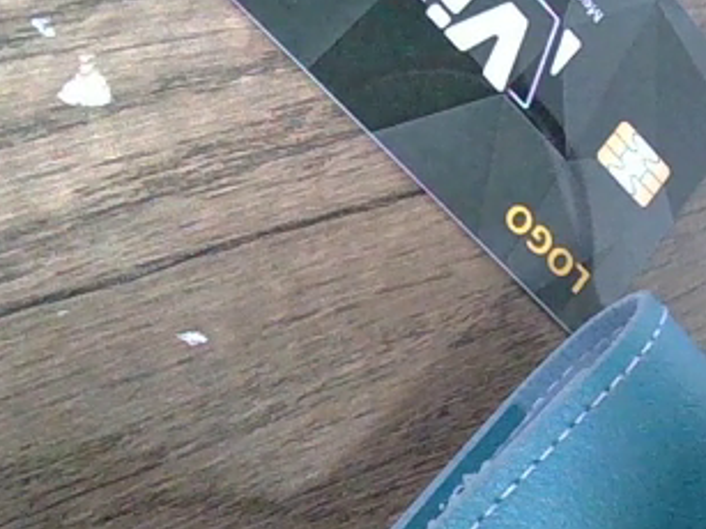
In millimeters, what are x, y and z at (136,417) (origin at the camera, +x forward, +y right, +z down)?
(105, -24, 17)

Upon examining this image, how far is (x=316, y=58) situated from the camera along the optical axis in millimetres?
120

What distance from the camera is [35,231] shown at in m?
0.106

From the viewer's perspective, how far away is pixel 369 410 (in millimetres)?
113

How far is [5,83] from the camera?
0.356ft

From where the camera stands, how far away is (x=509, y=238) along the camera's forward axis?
0.123 metres

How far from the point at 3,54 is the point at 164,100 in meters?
0.017

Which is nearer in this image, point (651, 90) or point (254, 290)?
point (254, 290)

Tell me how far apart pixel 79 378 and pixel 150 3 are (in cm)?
4.5

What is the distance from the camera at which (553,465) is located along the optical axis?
0.099m

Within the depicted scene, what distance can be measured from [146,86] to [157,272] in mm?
22

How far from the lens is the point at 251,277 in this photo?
112 mm

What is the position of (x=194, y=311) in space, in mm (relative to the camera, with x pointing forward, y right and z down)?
(110, -18, 6)

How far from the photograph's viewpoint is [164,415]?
10.6cm

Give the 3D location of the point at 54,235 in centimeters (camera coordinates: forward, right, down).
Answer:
(10.7, -3.2, -0.3)

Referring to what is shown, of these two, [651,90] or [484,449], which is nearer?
[484,449]

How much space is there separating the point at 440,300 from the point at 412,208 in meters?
0.013

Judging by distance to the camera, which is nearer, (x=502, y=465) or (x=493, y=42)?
(x=502, y=465)

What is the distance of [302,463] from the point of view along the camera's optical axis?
10.9 cm

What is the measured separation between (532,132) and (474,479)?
0.053m

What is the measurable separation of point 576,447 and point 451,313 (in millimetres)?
27
